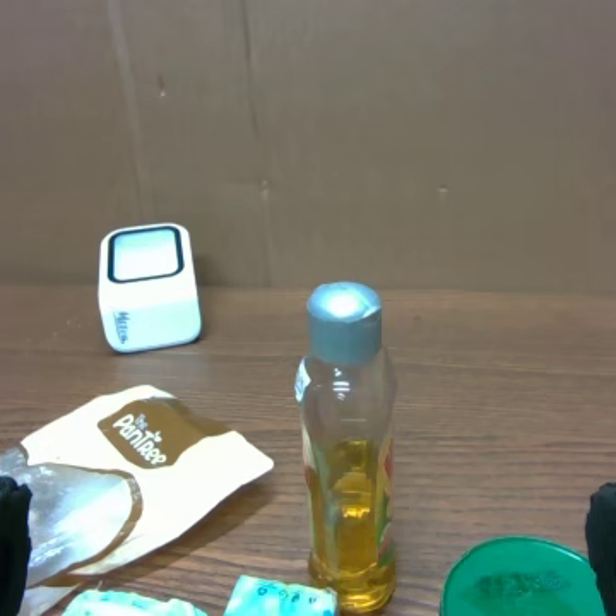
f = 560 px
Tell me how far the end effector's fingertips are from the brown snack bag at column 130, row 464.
about 282 mm
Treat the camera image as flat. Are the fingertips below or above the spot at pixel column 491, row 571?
above
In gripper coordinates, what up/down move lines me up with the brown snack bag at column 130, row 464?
down by 161 mm
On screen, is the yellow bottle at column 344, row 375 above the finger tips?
yes
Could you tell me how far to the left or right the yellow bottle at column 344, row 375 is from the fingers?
right by 9 mm
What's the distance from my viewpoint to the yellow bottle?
about 228 mm
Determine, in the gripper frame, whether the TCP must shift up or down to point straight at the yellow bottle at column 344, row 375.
down
